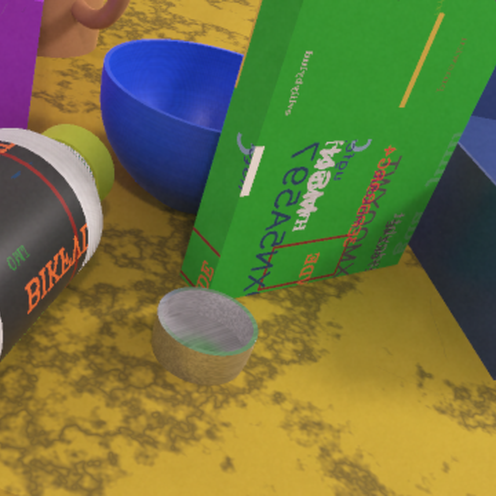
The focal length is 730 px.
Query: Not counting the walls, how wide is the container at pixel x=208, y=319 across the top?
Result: Around 1.1 in
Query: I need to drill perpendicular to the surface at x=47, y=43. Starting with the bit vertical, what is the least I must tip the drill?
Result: Around 90°
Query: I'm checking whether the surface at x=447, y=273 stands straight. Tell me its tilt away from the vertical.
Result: Around 0°
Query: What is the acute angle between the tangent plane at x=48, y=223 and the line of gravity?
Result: Around 40°
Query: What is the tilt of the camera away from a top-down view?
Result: Around 59°
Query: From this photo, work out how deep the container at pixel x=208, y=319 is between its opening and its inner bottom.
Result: Around 0.4 in
